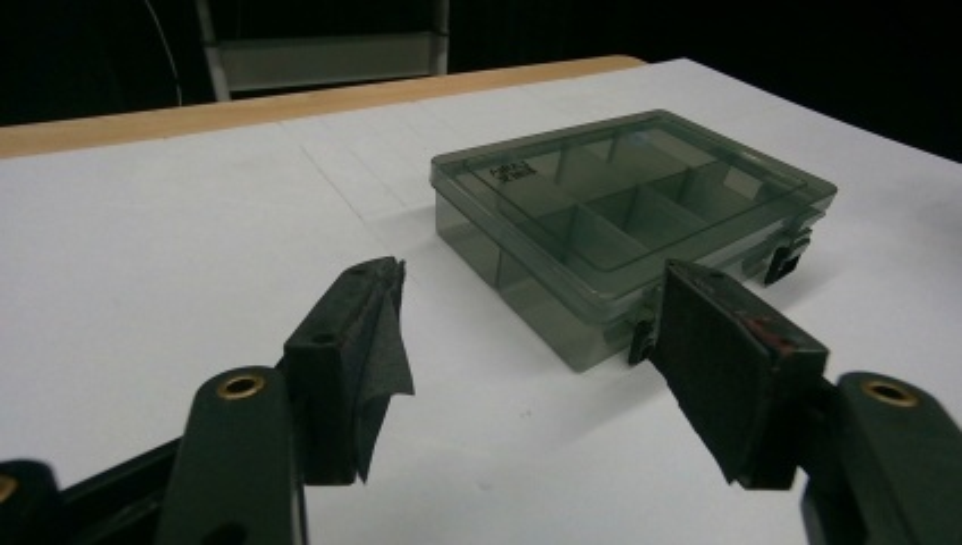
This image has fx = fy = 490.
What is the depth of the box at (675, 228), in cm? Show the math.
Physical size ≈ 20.4 cm
Edge pixels: (477, 270), (833, 196)
Size in the image = √((833 − 477)² + (270 − 196)²) = 364 px
Distance = focal length × physical size / size in the image = 490 × 20.4 / 364 = 27.5 cm
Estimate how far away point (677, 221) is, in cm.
26.2
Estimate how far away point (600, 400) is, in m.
0.211
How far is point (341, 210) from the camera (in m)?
0.303
